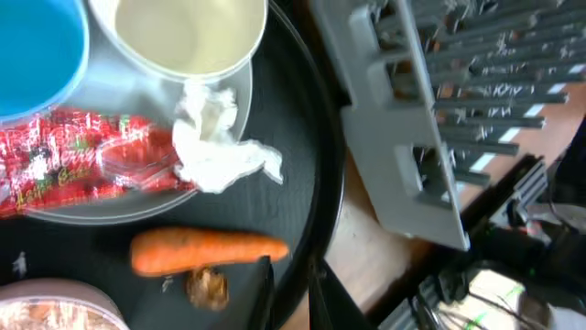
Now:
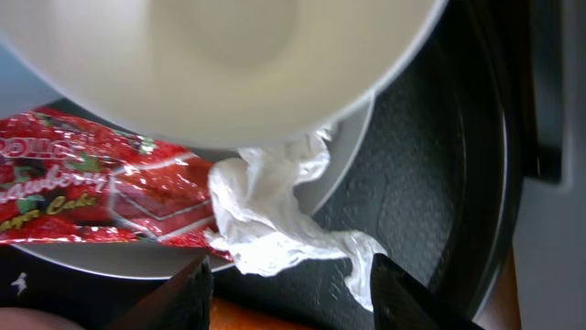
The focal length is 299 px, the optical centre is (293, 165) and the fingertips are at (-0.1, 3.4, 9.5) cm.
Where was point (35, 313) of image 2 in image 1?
[44, 277]
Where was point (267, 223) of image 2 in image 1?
[213, 151]
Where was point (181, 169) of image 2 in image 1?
[145, 137]
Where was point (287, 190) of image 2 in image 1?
[220, 131]
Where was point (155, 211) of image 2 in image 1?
[133, 167]
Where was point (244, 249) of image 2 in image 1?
[202, 172]
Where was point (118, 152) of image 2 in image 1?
[102, 132]
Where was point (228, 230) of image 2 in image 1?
[190, 163]
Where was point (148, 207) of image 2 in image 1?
[128, 167]
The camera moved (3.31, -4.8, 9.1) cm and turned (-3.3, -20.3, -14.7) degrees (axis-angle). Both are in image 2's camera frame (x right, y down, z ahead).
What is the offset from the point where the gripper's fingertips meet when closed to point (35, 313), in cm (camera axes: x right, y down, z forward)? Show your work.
Match in image 1: (44, 277)
Lens distortion: small
Corrected for the turn = (44, 277) rotated by (3.3, 20.3, 14.7) degrees = (175, 197)
Parallax in x = 175 - 35 = 140 px
Pixels from centre = 175 - 293 = -118 px
Depth = (focal length * move right - pixels from centre * move ahead) / parallax = (299 * 3.31 - (-118) * 9.1) / 140 = (989.69 - (-1073.8)) / 140 = 2063.49 / 140 = 14.7 cm
Right of the camera: about -12.9 cm
Down from the camera: about 7.4 cm
From the fingertips = (right, down, depth) - fingertips = (-12.9, 7.4, 14.7) - (-0.1, 3.4, 9.5) = (-12.8, 4.0, 5.2) cm
Is that point where the fingertips would close? no
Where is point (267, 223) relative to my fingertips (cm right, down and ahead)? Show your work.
Match in image 1: (213, 151)
Lens distortion: small
Corrected for the turn = (213, 151) rotated by (3.3, 20.3, 14.7) degrees = (328, 128)
Parallax in y = 128 - 223 = -95 px
Pixels from centre = 128 - 165 = -37 px
Depth = (focal length * move down - pixels from centre * move ahead) / parallax = (299 * (-4.8) - (-37) * 9.1) / (-95) = (-1435.2 - (-336.7)) / (-95) = -1098.5 / (-95) = 11.6 cm
Right of the camera = (x - centre x) * depth / focal length = (267 - 293) * 11.6 / 299 = -1.0 cm
Down from the camera = (y - centre y) * depth / focal length = (223 - 165) * 11.6 / 299 = 2.3 cm
From the fingertips = (right, down, depth) - fingertips = (-1.0, 2.3, 11.6) - (-0.1, 3.4, 9.5) = (-0.9, -1.1, 2.1) cm
Is that point where the fingertips would close? no
